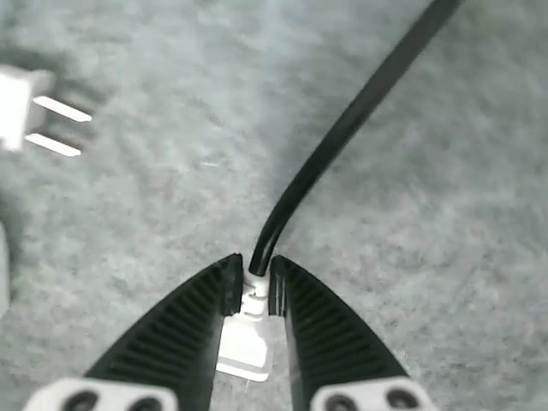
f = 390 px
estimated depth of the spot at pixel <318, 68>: 11.7 cm.
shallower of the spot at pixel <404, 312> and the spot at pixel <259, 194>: The spot at pixel <259, 194>.
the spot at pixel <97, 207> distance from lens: 14.2 cm.
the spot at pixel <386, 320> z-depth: 16.6 cm.
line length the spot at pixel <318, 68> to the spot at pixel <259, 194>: 4.7 cm.
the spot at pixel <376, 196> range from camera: 13.8 cm.
